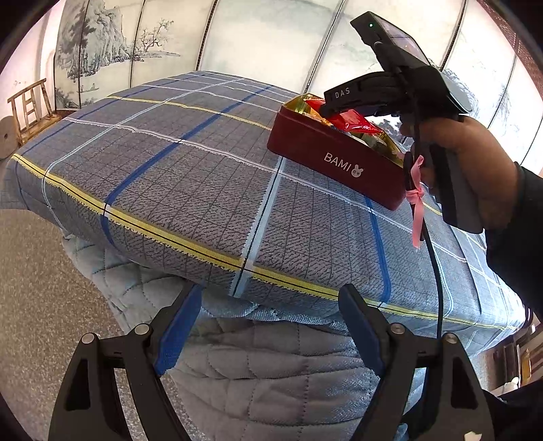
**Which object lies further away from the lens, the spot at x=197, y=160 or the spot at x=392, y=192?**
The spot at x=392, y=192.

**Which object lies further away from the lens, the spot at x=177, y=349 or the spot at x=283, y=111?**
The spot at x=283, y=111.

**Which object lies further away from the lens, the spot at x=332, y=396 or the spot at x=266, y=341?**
The spot at x=266, y=341.

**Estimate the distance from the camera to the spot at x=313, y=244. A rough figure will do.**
14 cm.

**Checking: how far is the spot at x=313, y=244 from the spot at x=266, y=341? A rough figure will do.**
10 cm.

